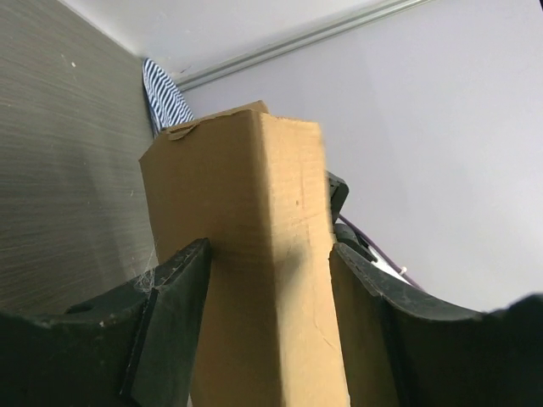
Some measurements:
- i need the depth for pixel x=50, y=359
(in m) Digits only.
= 0.048
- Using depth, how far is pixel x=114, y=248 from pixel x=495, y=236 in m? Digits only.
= 0.846
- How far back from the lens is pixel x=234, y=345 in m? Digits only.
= 0.147
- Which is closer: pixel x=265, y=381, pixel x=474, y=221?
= pixel x=265, y=381
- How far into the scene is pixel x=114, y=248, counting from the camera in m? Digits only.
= 0.468
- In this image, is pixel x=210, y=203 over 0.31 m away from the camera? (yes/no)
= no
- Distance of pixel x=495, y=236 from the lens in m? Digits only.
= 0.809
